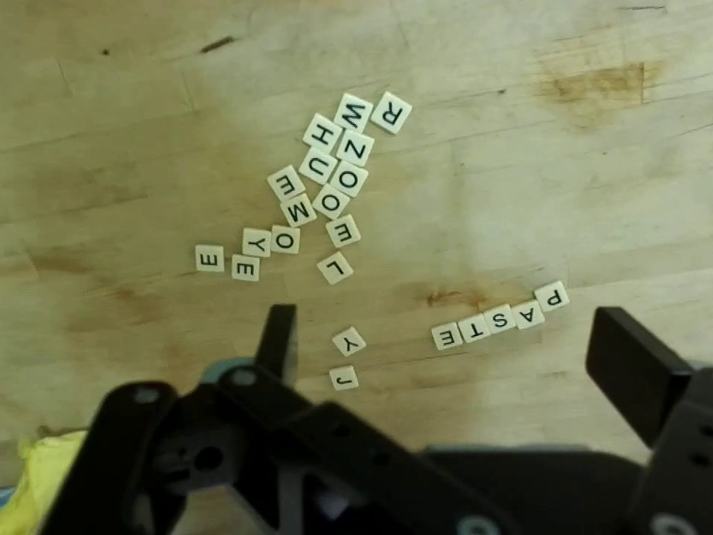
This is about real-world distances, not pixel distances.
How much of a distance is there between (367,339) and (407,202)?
0.11 m

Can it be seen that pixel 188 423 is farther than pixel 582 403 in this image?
No

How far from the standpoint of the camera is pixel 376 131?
327 mm

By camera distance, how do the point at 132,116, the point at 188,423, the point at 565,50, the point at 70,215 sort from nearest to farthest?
the point at 188,423 → the point at 565,50 → the point at 132,116 → the point at 70,215

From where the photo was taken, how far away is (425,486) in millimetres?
76

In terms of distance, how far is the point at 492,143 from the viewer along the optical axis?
1.077 ft

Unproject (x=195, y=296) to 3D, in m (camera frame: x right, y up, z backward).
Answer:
(-0.115, -0.020, -0.384)

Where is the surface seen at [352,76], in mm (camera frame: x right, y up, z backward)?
(-3, 110, -314)

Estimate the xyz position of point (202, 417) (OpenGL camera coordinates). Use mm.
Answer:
(-32, -31, -110)

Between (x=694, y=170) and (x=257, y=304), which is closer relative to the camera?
(x=694, y=170)

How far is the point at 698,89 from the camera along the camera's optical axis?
1.022 feet

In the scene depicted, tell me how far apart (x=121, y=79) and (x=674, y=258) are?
1.187ft

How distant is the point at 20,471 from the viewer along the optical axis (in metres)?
0.48

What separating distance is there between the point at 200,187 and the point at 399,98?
5.37 inches

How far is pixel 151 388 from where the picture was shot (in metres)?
0.11

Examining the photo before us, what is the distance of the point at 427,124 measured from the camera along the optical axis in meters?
0.33

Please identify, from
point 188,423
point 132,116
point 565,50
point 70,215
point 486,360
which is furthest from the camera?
point 486,360

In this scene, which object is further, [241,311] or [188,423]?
[241,311]

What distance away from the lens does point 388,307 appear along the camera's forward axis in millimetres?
383

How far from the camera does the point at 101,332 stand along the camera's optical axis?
0.40 meters

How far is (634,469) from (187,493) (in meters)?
0.09

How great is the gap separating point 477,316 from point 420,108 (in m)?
0.15

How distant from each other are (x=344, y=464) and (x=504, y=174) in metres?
0.28
